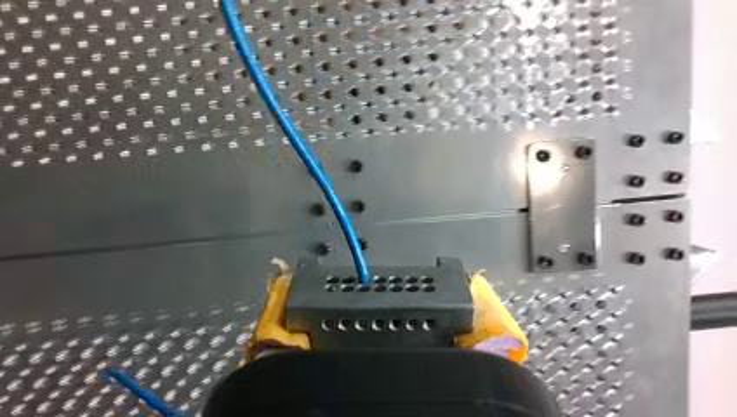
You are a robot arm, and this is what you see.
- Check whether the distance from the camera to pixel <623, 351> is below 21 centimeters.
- no
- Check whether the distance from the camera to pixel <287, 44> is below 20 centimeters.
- no
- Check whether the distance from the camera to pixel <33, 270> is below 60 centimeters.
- yes
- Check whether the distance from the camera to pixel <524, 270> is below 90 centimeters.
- yes
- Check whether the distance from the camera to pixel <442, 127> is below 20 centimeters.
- no
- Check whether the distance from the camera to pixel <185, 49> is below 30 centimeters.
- no
